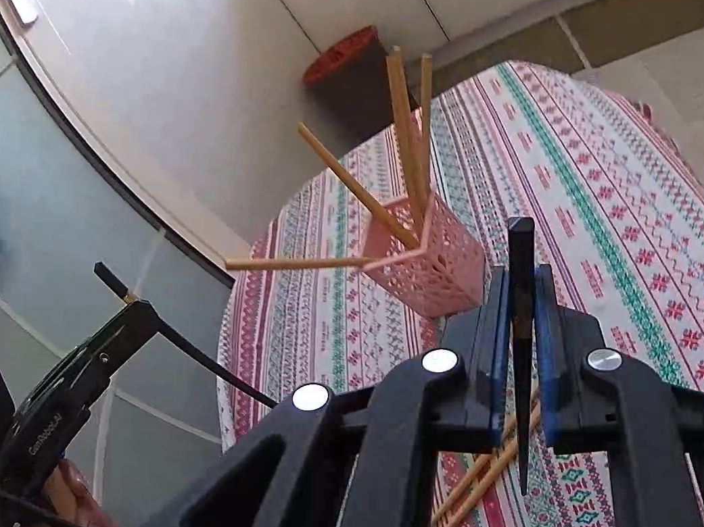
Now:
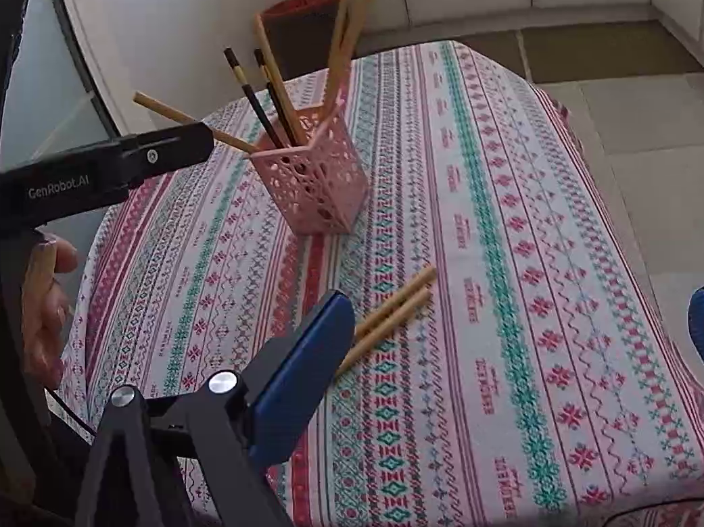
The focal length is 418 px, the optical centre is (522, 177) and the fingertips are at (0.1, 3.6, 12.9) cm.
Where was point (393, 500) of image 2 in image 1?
out of view
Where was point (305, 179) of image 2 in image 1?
[425, 274]
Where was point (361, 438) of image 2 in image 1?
[554, 502]
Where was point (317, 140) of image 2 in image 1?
[427, 238]
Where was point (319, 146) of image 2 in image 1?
[431, 242]
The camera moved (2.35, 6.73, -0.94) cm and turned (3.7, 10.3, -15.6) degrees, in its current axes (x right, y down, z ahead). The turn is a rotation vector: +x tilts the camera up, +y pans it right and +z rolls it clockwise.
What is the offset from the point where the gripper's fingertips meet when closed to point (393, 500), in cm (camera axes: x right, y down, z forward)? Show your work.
In image 1: out of view, so can't triangulate
Depth by eye ≈ 18.7 cm
Right of the camera ≈ -7.8 cm
Down from the camera ≈ 19.6 cm
From the fingertips = (right, down, depth) - fingertips = (-7.8, 19.6, 18.7) - (0.1, 3.6, 12.9) = (-7.9, 16.0, 5.8) cm
Is that point where the fingertips would close? no
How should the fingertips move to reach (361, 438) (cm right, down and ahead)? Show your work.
In image 1: (554, 502)
Lens distortion: too large to triangulate
Depth by eye ≈ 21.8 cm
Right of the camera ≈ -10.5 cm
Down from the camera ≈ 17.0 cm
From the fingertips = (right, down, depth) - fingertips = (-10.5, 17.0, 21.8) - (0.1, 3.6, 12.9) = (-10.6, 13.4, 8.9) cm
Is that point where the fingertips would close? no
